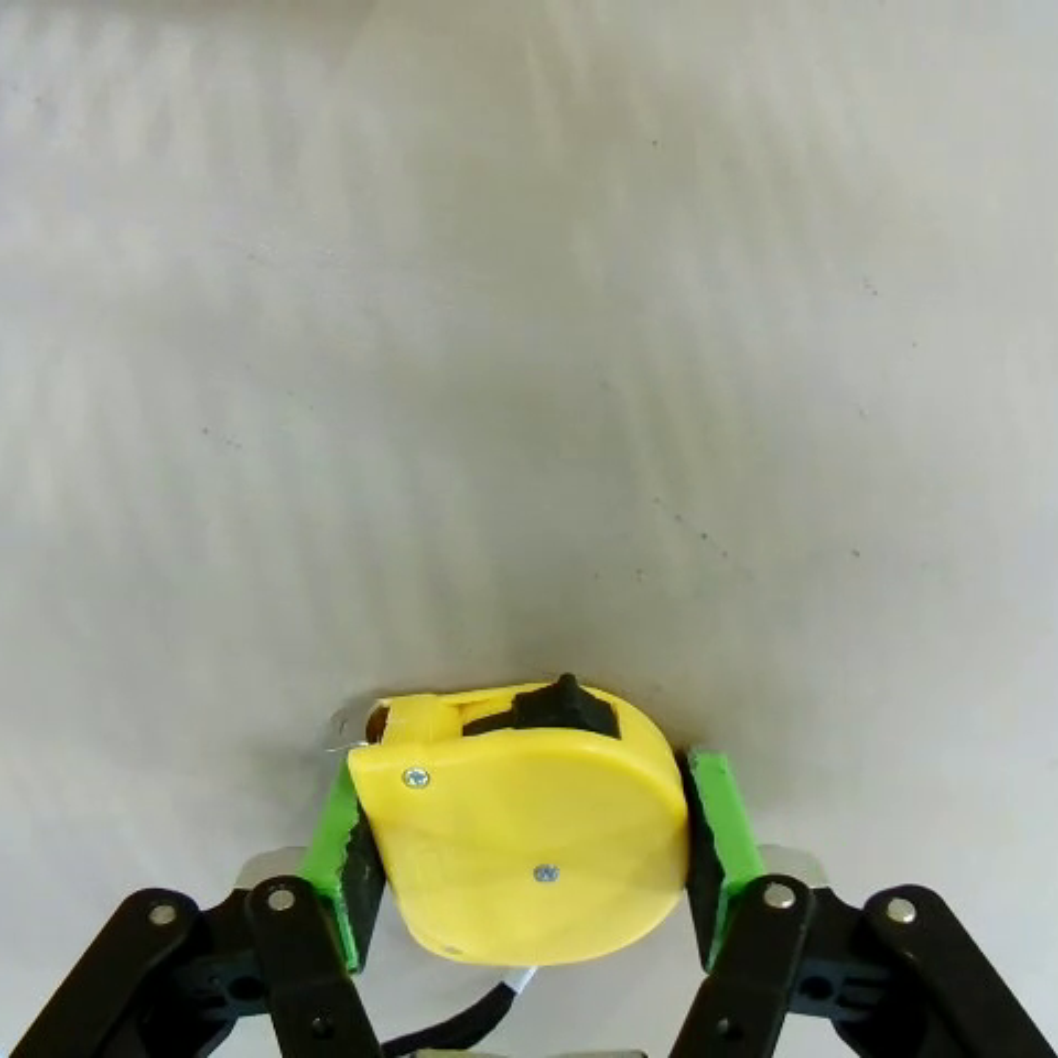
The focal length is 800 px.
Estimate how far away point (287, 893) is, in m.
0.099
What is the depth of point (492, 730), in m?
0.120
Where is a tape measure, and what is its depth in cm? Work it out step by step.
Location: (508, 843)
Endpoints: (375, 843), (685, 804)
Size in the image = sqrt((685 - 375)^2 + (843 - 804)^2) = 312 px
Actual size: about 5.0 cm
Depth = focal length * actual size / size in the image = 800 * 5.0 / 312 = 12.8 cm
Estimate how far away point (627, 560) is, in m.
0.136
